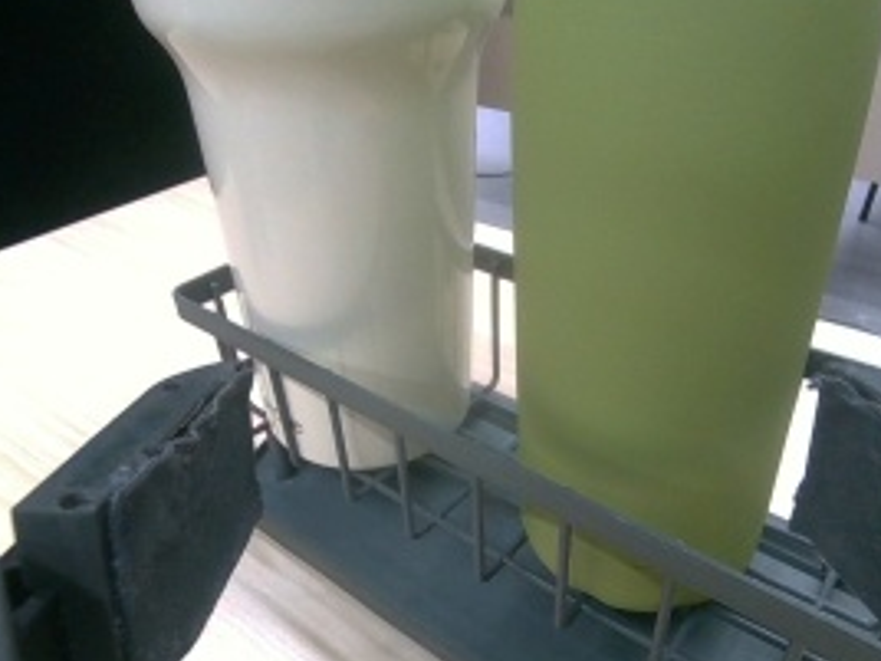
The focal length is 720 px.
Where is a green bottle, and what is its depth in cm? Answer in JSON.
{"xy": [685, 264], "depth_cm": 13.4}
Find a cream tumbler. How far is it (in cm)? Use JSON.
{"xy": [333, 166], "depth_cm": 18.6}
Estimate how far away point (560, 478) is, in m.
0.18
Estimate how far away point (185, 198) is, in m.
0.57
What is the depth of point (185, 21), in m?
0.16
